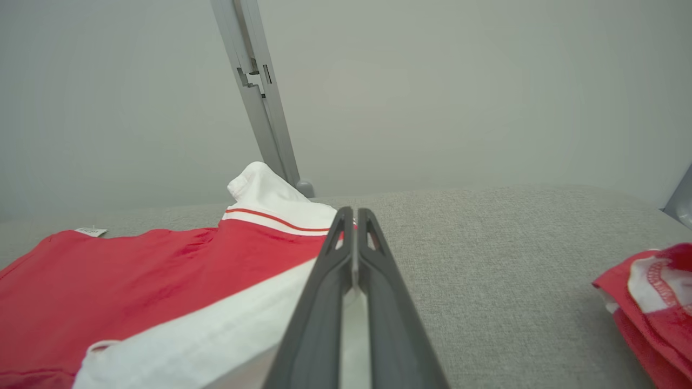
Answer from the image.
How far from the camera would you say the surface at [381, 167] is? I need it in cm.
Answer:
60.8
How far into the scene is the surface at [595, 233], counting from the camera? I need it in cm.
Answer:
23.5
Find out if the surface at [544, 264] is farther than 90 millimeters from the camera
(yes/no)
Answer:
Yes
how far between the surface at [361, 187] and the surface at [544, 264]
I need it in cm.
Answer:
45.0
